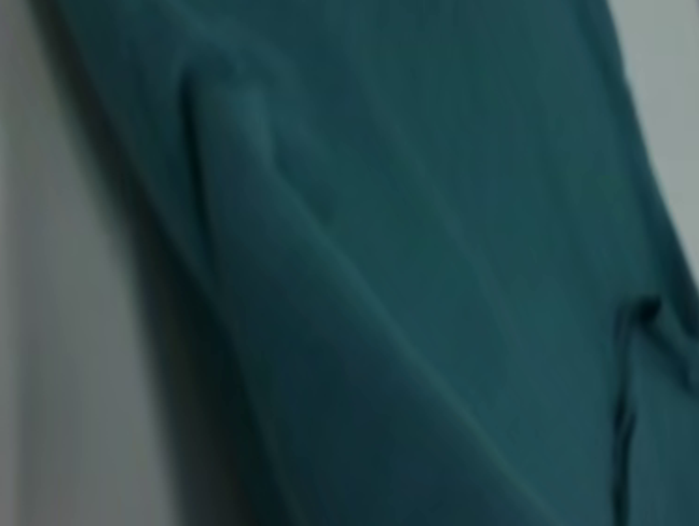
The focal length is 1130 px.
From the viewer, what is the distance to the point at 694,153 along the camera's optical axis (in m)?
0.835

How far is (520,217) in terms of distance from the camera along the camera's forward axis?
1.500ft

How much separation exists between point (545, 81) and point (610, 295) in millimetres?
107

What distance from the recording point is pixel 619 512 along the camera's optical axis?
44.9cm

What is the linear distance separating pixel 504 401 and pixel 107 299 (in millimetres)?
185

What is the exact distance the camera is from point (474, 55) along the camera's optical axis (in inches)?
18.40

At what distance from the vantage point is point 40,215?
8.97 inches

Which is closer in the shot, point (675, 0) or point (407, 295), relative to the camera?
point (407, 295)

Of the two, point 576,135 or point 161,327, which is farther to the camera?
point 576,135

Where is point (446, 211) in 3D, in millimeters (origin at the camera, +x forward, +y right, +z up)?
(392, 34, 18)

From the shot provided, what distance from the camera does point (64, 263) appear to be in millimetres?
230

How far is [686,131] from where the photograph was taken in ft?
2.759

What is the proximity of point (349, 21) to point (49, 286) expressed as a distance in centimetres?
18.0

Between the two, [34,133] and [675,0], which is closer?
[34,133]

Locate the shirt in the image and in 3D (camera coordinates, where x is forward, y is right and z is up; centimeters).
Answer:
[375,187], at (35.1, 0.8, 2.3)

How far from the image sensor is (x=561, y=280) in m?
0.475

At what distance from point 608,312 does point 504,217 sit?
0.103 meters

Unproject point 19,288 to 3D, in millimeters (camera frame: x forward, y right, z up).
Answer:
(217, -63, -5)
